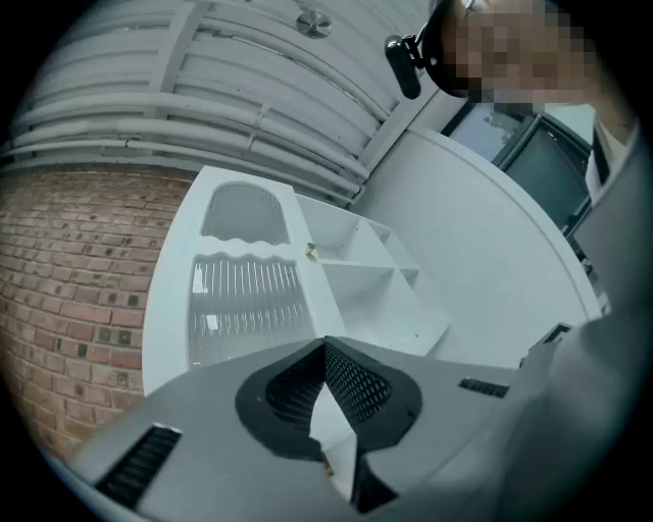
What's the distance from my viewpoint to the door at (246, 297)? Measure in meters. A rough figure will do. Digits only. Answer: 0.22
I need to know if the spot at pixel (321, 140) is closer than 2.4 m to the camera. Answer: yes
